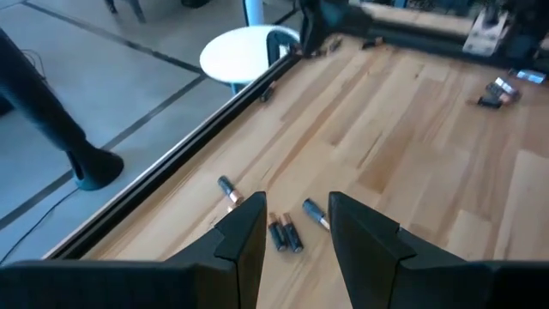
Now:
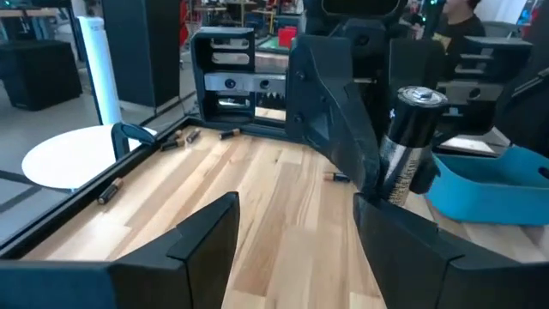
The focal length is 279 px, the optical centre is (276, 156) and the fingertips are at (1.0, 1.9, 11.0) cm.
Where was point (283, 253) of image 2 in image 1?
[404, 165]
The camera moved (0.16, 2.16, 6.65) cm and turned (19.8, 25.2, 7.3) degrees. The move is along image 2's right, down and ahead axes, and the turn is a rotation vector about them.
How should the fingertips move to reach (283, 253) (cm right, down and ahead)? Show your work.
In image 1: (404, 165)
Lens distortion: small
Without the rotation = (404, 165) rotated by (-19.8, -25.2, -7.3) degrees = (282, 253)
Shift in x = 282 - 283 = -1 px, too small to triangulate
Depth by eye ~ 34.4 cm
Right of the camera = (x - centre x) * depth / focal length = (283 - 276) * 34.4 / 279 = 0.9 cm
Down from the camera = (y - centre y) * depth / focal length = (253 - 156) * 34.4 / 279 = 12.0 cm
From the fingertips = (right, down, depth) - fingertips = (0.9, 12.0, 34.4) - (1.0, 1.9, 11.0) = (-0.1, 10.1, 23.4) cm
Would closing now pinch that exact spot? no
